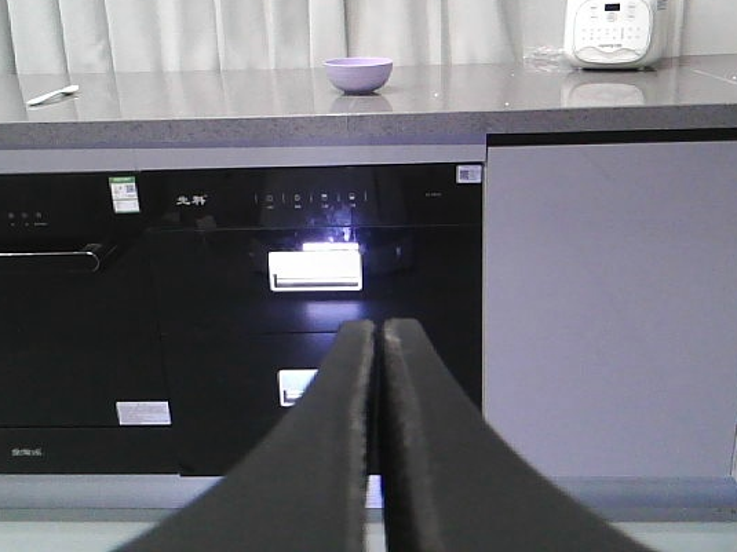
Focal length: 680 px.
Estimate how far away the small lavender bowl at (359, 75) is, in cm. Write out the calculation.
True size ~ 11.2 cm
Edges: (328, 75), (389, 75)
Size in the image = 389 - 328 = 61 px
Depth = focal length * true size / size in the image = 680 * 11.2 / 61 = 124.9 cm
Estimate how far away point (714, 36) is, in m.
1.630
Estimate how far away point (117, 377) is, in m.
1.264
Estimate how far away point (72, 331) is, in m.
1.224
